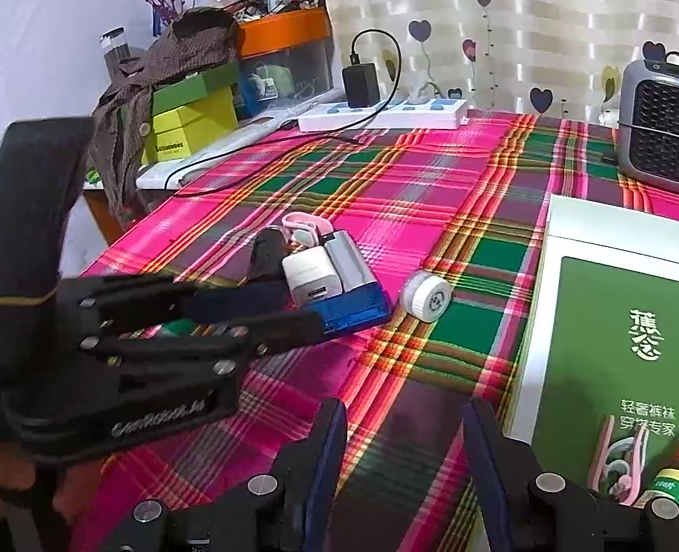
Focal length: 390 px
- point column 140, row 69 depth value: 65 cm.
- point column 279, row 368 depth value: 23 cm.
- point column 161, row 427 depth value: 11 cm.
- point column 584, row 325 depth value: 19 cm.
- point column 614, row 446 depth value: 12 cm.
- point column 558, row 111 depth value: 58 cm.
